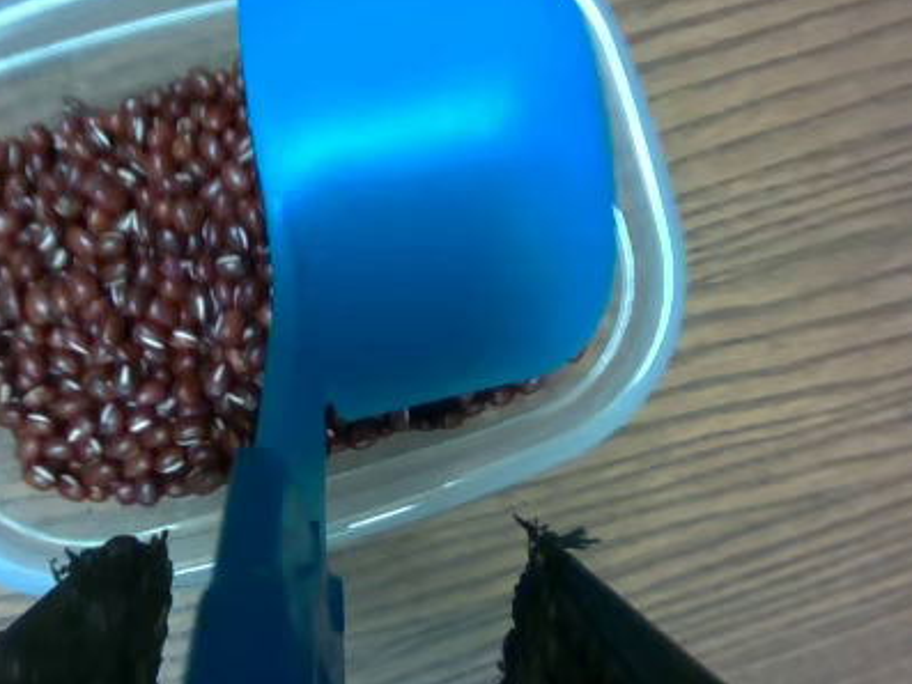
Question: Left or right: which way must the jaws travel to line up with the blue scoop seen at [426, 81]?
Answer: right

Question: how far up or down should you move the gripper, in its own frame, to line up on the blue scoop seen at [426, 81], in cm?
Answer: 5.7 cm up

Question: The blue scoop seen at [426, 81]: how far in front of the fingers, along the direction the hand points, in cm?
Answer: 3.2 cm

